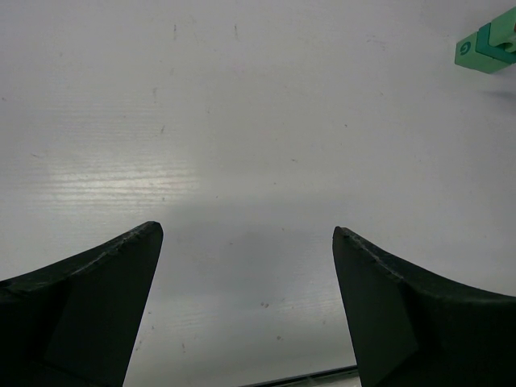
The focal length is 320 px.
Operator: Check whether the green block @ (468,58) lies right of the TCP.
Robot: Yes
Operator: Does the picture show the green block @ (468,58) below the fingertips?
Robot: No
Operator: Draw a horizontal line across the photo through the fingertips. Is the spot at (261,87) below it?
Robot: No
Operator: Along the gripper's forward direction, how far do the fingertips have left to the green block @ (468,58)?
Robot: 12.0 inches
